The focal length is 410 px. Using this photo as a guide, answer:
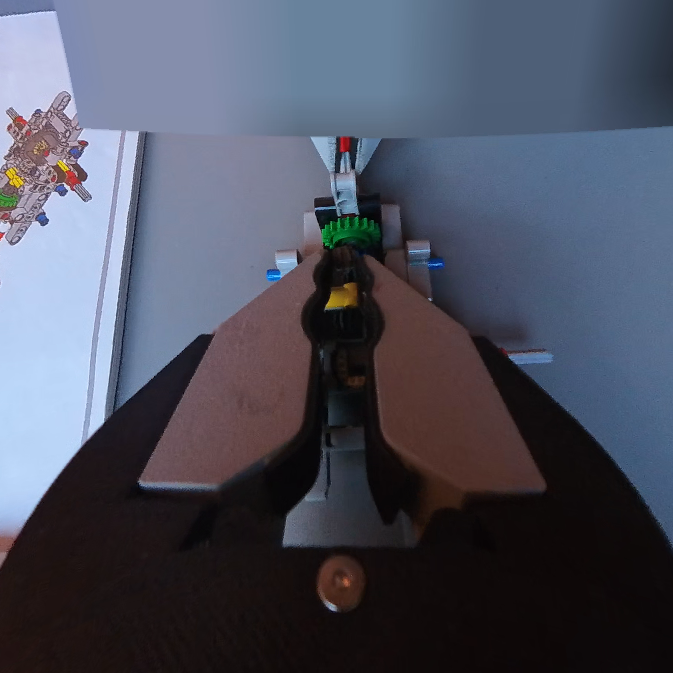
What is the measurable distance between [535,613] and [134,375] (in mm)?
161

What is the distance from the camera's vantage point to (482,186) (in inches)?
6.93

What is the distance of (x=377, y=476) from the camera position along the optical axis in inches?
3.08

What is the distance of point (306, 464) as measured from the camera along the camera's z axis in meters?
0.075

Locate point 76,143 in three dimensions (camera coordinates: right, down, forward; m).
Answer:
(-0.124, -0.094, 0.190)

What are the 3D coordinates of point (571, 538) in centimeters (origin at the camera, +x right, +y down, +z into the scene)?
(3.3, 2.8, 6.0)

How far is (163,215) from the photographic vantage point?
0.184m

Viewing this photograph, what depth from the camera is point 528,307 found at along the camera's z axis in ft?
0.541

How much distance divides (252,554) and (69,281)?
0.545 ft

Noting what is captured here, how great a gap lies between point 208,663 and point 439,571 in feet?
0.090

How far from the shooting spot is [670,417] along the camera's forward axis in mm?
153

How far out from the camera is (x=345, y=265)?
138 millimetres

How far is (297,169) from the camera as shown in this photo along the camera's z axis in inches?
7.22

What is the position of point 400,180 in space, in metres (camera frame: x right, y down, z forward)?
(0.029, -0.073, 0.179)

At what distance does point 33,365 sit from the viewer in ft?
0.555
